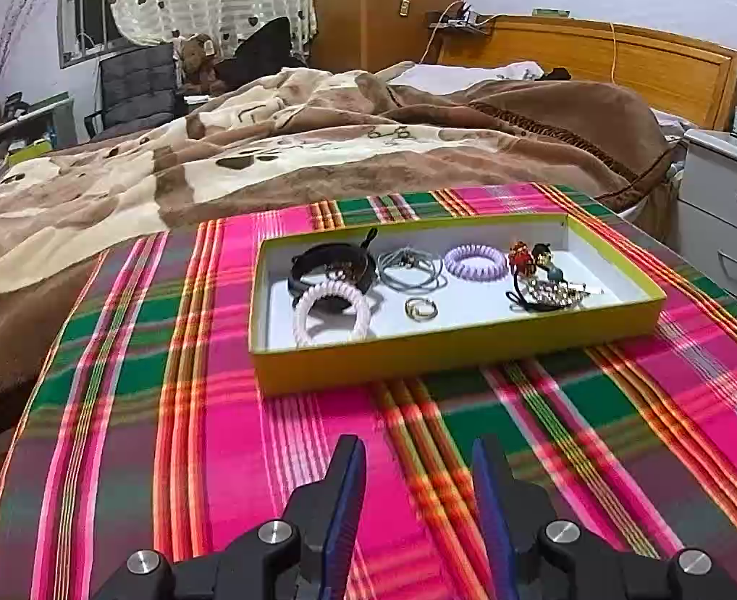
**Question:** Report the depth value at the spot at pixel 549,189. Use centimetres. Use a full sentence.
**Answer:** The spot at pixel 549,189 lies at roughly 53.8cm from the camera.

**Question:** Report the depth value at the spot at pixel 608,121. Use centimetres. Use a full sentence.
**Answer:** The spot at pixel 608,121 lies at roughly 83.9cm from the camera.

**Question:** Report the depth value at the spot at pixel 546,235. Use centimetres. Use a full sentence.
**Answer:** The spot at pixel 546,235 lies at roughly 39.3cm from the camera.

**Question:** Report the depth value at the spot at pixel 417,117. Use centimetres. Use a full sentence.
**Answer:** The spot at pixel 417,117 lies at roughly 118.1cm from the camera.

**Question:** Report the depth value at the spot at pixel 591,24. Use centimetres. Use a full sentence.
**Answer:** The spot at pixel 591,24 lies at roughly 122.3cm from the camera.

**Question:** Report the depth value at the spot at pixel 618,39. Use centimetres. Use a full sentence.
**Answer:** The spot at pixel 618,39 lies at roughly 114.6cm from the camera.

